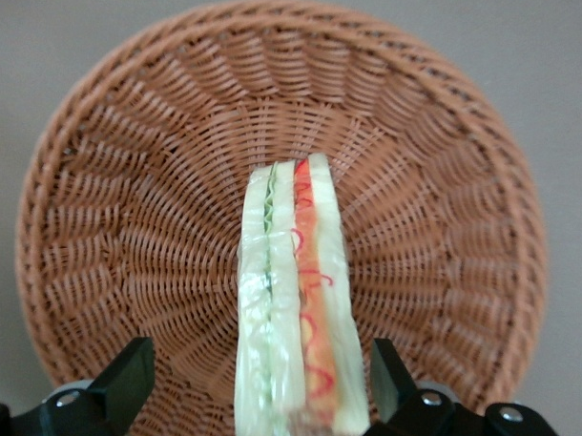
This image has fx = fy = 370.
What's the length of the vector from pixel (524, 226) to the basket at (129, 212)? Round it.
23 centimeters
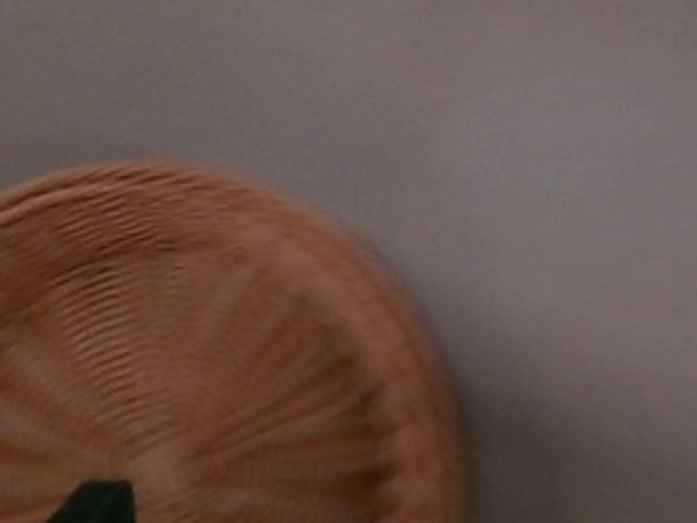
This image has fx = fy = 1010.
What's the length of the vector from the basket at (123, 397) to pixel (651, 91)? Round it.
31 centimeters
